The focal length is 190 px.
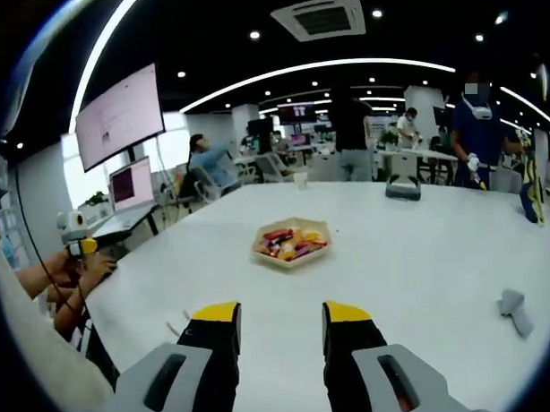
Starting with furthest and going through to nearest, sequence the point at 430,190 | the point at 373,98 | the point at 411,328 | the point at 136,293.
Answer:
1. the point at 373,98
2. the point at 430,190
3. the point at 136,293
4. the point at 411,328

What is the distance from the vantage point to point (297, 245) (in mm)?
437

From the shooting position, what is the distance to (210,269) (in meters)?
0.45

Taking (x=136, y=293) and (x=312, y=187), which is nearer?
(x=136, y=293)

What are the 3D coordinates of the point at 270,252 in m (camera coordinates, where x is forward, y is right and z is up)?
(0.450, -0.012, -0.111)

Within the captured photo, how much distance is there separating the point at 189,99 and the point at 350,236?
18.389 feet

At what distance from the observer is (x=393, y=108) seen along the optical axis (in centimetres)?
467.3

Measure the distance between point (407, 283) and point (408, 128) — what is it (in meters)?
3.93

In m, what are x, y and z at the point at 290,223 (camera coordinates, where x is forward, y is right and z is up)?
(0.575, 0.048, -0.053)

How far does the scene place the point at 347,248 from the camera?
44.4cm

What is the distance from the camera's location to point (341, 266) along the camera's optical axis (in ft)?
1.26

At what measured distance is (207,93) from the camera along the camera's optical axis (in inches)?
168.34

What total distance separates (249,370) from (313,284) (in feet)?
0.69

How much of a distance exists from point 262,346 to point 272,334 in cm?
2.7

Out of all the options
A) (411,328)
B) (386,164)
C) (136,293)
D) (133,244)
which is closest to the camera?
(411,328)

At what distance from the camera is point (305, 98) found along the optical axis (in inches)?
218.18

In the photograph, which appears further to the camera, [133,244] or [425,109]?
[425,109]

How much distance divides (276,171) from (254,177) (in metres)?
0.54

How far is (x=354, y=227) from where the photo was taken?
0.53m

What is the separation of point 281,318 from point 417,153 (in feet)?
9.43

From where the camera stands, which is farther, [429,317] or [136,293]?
[136,293]

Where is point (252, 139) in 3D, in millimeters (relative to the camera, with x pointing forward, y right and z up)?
(4335, -552, 1602)

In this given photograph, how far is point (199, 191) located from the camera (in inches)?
97.27
